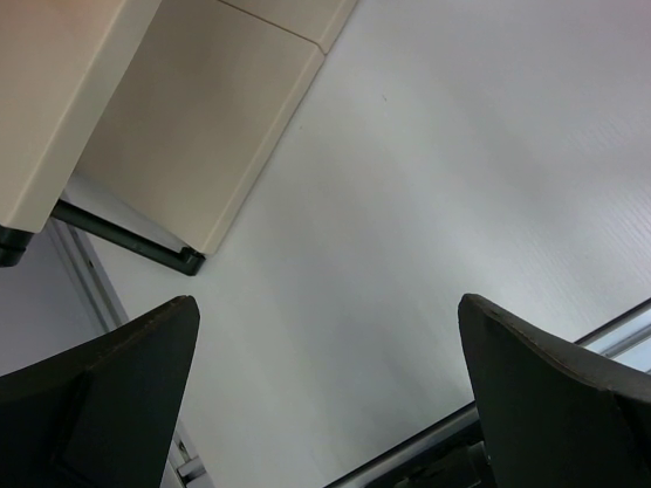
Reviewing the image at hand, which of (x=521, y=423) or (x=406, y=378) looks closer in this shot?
(x=521, y=423)

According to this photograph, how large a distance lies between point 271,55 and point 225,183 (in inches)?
5.18

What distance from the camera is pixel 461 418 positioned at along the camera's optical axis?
1.285 feet

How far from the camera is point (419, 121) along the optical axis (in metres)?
0.424

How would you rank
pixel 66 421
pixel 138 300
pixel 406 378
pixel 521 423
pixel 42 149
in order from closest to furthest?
1. pixel 66 421
2. pixel 521 423
3. pixel 42 149
4. pixel 406 378
5. pixel 138 300

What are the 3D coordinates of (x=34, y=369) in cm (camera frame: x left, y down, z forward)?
(5.7, 2.4, 8.8)

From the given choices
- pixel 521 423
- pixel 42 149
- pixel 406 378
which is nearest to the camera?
pixel 521 423

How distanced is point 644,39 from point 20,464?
487mm

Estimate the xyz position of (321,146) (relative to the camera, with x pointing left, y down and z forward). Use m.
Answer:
(0.004, -0.095, 0.448)

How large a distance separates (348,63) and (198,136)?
164 mm

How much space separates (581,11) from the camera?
39.5cm

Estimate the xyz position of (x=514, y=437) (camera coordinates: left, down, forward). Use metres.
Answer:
(-0.043, 0.044, 0.104)

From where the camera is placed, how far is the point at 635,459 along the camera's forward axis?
0.063 m

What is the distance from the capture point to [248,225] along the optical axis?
0.460 m

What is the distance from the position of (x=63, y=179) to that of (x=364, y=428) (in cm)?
31.6

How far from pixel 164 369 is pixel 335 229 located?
32.4 cm

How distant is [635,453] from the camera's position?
0.063 meters

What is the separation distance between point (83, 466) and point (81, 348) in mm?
26

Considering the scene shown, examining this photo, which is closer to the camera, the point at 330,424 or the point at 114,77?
the point at 114,77

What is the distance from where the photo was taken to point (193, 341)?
0.484 feet

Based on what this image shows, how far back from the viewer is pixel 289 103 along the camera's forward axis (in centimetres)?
43.9

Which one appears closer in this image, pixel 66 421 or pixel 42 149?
pixel 66 421

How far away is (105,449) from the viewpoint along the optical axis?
0.090 m
